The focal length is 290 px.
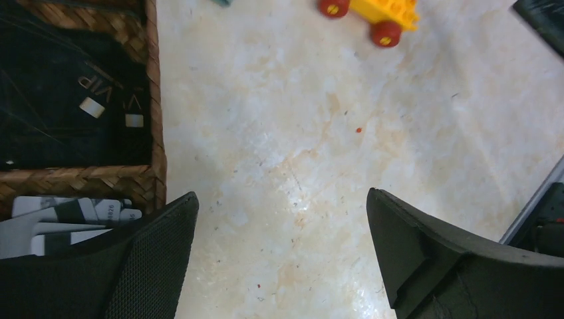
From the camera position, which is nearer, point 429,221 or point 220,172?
point 429,221

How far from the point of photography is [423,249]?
9.3cm

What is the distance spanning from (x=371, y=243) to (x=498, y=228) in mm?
214

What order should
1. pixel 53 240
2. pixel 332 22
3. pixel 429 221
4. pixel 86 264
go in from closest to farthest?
pixel 86 264
pixel 429 221
pixel 53 240
pixel 332 22

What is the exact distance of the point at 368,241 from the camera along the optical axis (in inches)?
11.23

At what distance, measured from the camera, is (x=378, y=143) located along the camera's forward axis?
0.963 feet

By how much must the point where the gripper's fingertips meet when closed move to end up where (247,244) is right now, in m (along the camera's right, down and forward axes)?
(-0.032, 0.050, 0.084)

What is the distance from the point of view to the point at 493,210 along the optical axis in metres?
0.371

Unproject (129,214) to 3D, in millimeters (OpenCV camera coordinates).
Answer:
(-108, 38, 196)

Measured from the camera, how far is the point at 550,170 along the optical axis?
1.414 feet

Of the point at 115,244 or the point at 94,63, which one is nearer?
the point at 115,244

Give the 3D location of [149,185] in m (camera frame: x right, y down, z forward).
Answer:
(-0.097, 0.018, 0.203)

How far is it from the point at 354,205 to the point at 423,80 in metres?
0.166

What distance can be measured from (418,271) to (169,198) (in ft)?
0.566

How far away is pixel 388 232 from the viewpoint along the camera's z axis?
0.125 m

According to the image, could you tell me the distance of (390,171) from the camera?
0.299 m

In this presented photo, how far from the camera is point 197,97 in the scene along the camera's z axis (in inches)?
8.66

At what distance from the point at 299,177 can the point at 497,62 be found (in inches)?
13.20

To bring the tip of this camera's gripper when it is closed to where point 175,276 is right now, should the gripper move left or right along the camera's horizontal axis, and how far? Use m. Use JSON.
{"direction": "left", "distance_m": 0.044}

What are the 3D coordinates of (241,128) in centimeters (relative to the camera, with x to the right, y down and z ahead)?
(-3.7, -2.5, 23.4)

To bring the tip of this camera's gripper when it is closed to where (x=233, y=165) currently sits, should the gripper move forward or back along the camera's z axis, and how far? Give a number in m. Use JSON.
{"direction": "forward", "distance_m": 0.081}

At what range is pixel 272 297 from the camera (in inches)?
9.51

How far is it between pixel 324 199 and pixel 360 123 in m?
0.084

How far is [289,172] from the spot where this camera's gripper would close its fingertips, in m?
0.102

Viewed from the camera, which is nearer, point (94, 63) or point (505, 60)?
point (94, 63)

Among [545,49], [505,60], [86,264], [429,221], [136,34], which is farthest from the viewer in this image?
[545,49]
